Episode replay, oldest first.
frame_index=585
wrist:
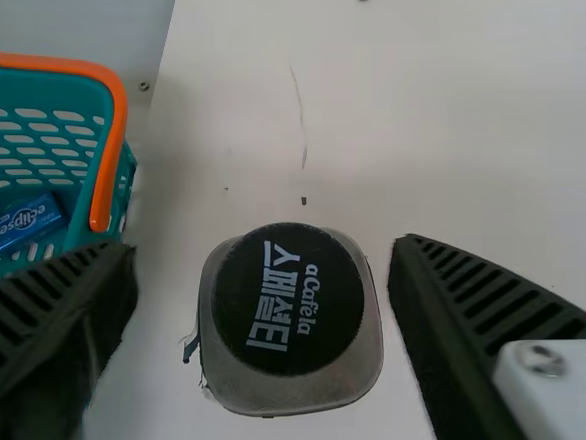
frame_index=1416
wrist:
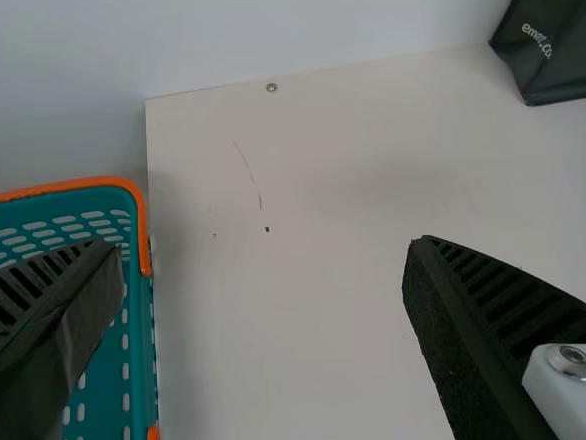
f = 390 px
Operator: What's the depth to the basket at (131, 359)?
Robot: About 307 mm.
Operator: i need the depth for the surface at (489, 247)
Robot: About 414 mm.
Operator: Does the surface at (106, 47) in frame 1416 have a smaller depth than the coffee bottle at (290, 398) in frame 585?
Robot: No.
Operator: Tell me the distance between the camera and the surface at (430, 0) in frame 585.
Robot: About 348 mm.
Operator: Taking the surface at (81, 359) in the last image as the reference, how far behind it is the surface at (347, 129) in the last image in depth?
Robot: About 395 mm.
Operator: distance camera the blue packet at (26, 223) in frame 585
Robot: About 402 mm.
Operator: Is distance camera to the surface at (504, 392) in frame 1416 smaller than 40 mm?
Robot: No.
